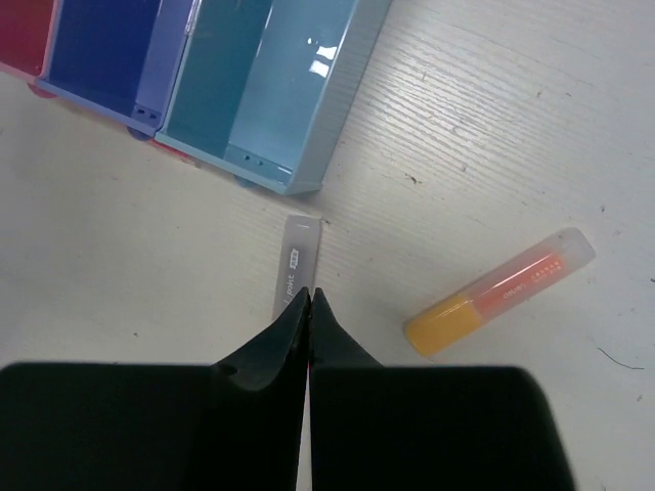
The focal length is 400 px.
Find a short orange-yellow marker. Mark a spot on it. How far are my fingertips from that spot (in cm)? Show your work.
Where the fingertips would meet: at (310, 296), depth ≈ 14.9 cm
Short orange-yellow marker: at (501, 292), depth ≈ 23.6 cm
Forward = object depth - fingertip depth = 23.6 - 14.9 = 8.7 cm
Right of the fingertips ≈ 10.9 cm
Down from the fingertips ≈ 0.7 cm
Straight-line distance = √(forward² + right² + down²) = √(8.7² + 10.9² + 0.7²) = 14.0 cm
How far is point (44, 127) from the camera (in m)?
0.30
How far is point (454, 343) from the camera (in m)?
0.26
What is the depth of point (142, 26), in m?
0.26
